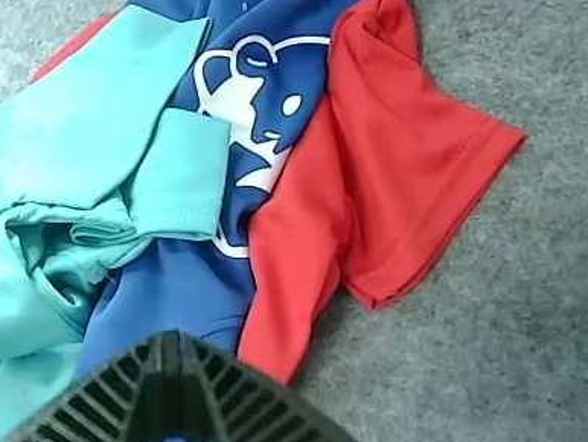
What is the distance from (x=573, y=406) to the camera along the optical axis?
0.278 meters

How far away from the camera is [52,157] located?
0.979 feet

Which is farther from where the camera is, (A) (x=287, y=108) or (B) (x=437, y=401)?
(A) (x=287, y=108)

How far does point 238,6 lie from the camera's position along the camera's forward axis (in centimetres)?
32.6

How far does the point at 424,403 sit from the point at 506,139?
119mm

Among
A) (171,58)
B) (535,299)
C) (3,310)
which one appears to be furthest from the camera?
(171,58)

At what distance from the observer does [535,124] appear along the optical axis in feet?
1.045

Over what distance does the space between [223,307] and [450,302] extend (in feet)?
0.316

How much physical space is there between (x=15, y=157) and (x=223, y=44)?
0.107m

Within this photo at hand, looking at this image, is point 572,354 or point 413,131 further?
point 413,131

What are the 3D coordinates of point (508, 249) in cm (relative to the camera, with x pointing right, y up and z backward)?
(9.0, -1.2, -30.2)

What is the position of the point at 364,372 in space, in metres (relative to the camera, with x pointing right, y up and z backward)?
(0.030, -0.064, -0.293)

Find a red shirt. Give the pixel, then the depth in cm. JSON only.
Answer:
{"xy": [399, 171], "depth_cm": 30.6}

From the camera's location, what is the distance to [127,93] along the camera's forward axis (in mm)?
315

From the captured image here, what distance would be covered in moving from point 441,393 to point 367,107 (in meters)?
0.126

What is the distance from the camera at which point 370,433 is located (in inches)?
11.21

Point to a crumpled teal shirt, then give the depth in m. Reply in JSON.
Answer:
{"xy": [64, 195], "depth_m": 0.282}

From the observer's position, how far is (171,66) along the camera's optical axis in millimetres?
318

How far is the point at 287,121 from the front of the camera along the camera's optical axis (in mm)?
313
